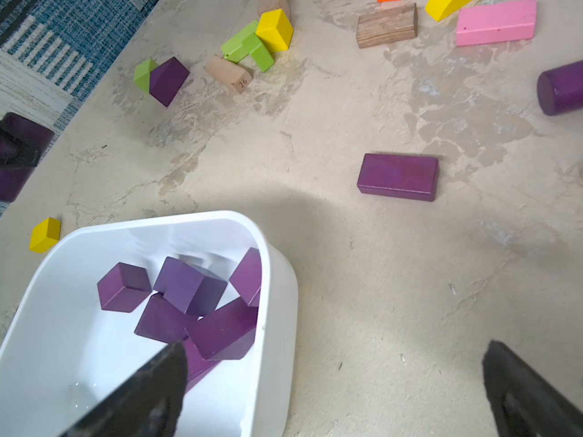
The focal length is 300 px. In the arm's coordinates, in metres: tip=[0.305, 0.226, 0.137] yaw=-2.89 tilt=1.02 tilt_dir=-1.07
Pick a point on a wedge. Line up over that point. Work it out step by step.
Wedge: pixel (167, 80)
Going straight down, the gripper lands at: (406, 370)
Offset right in the picture ≈ -0.280 m
Offset up in the picture ≈ 0.316 m
Picture right, in the arm's axes = (cos(yaw), sin(yaw)) = (cos(-2.89), sin(-2.89)) = (-0.969, -0.249)
Picture up, in the arm's axes = (-sin(yaw), cos(yaw)) = (0.249, -0.969)
Move = offset right × picture right + offset up × picture up = -0.280 × (-0.969, -0.249) + 0.316 × (0.249, -0.969) = (0.350, -0.236) m
New position = tip + move = (0.305, 0.226) + (0.350, -0.236) = (0.655, -0.010) m
Distance to move = √(0.350² + (-0.236)²) = 0.422 m
Lined up before moving (within 0.02 m)? 0.422 ≥ 0.02, so no
